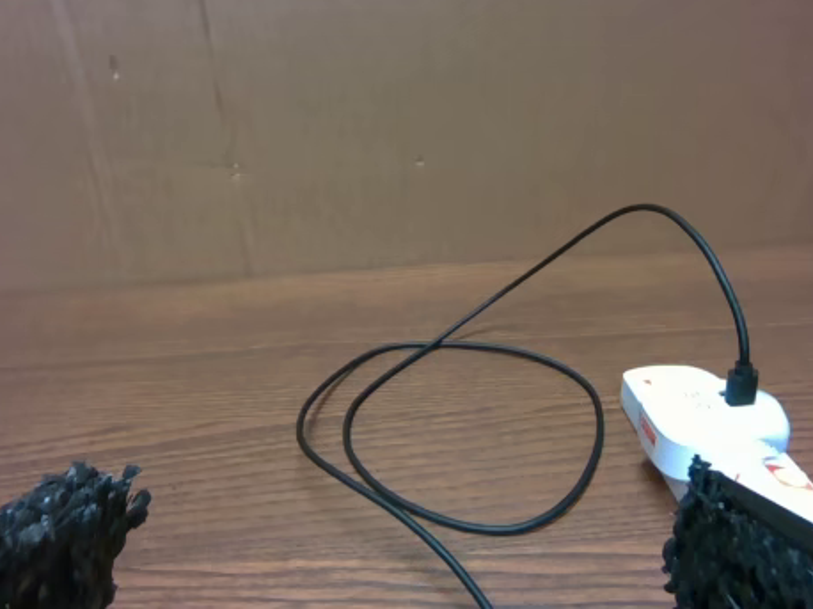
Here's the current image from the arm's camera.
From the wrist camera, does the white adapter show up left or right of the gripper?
right
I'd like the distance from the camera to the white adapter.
0.295m
